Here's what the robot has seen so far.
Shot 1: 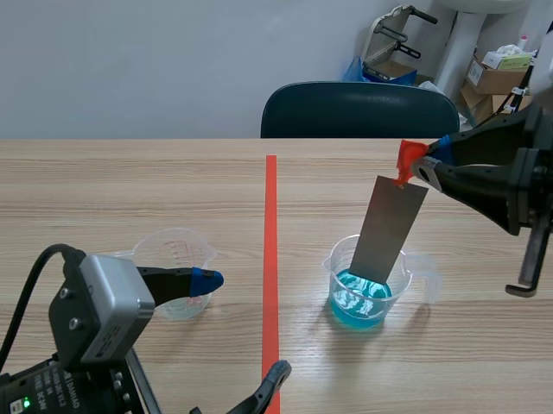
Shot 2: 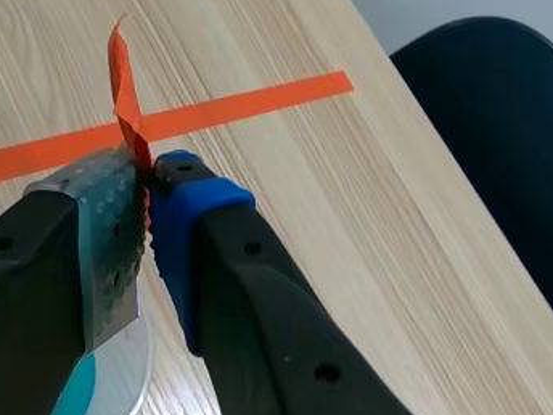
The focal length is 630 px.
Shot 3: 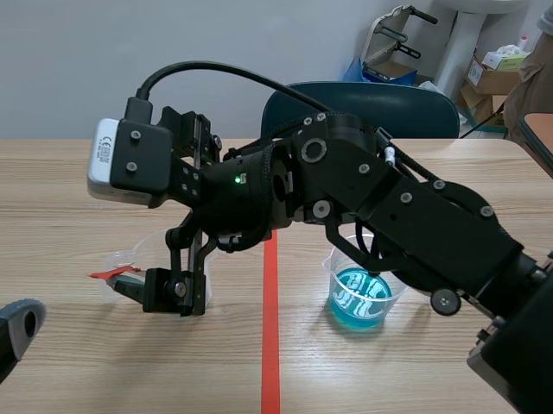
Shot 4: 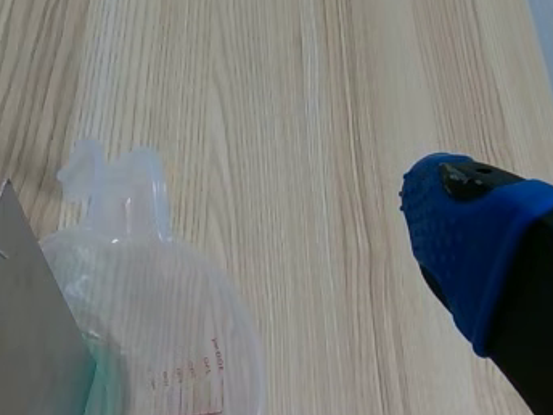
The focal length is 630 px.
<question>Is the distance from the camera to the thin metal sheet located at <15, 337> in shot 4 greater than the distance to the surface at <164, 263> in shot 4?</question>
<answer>no</answer>
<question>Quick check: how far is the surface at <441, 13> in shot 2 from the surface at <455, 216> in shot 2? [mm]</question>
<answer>approx. 723 millimetres</answer>
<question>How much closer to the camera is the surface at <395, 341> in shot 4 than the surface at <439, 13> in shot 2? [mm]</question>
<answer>773 millimetres</answer>
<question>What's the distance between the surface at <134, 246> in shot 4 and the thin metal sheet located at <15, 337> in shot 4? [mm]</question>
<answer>approx. 62 millimetres</answer>
